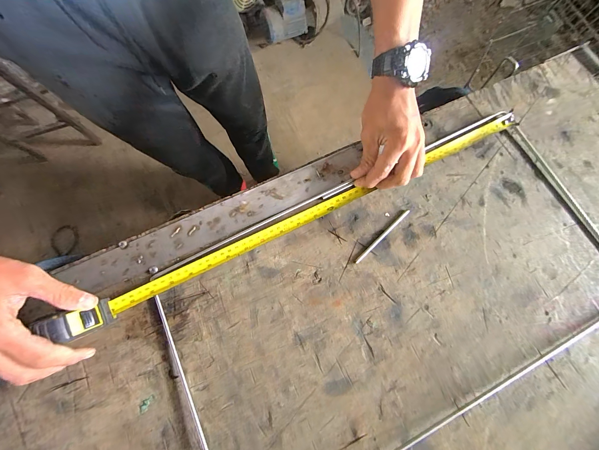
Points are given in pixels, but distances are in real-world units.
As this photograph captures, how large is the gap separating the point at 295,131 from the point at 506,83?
948 millimetres

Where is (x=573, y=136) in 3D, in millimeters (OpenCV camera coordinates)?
(415, -134, 401)

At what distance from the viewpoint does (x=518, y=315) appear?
0.334 metres

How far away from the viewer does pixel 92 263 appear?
344 mm

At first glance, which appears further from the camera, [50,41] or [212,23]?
[212,23]

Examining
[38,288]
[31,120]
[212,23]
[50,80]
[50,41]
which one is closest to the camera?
[38,288]

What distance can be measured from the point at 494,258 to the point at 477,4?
1.976 metres

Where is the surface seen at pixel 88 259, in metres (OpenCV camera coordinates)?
(-0.276, 0.045, 0.346)

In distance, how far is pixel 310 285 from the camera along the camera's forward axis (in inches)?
13.35

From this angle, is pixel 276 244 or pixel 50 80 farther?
pixel 50 80

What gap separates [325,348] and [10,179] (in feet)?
5.015

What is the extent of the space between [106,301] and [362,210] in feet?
1.120

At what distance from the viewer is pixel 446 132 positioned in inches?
15.74

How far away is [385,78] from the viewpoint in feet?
1.036

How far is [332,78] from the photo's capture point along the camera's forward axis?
52.16 inches

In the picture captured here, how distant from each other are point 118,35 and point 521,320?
68.7cm

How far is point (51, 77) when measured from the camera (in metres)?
0.396

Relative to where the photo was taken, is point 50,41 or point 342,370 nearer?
point 342,370

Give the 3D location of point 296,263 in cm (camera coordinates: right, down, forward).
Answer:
(-0.4, 5.0, 34.5)

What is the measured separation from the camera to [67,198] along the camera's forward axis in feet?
3.734

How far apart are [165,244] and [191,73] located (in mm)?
355

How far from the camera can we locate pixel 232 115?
0.637 meters

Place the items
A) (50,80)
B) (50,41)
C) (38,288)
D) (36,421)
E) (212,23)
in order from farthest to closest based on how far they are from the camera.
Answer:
(212,23) > (50,80) > (50,41) > (36,421) > (38,288)
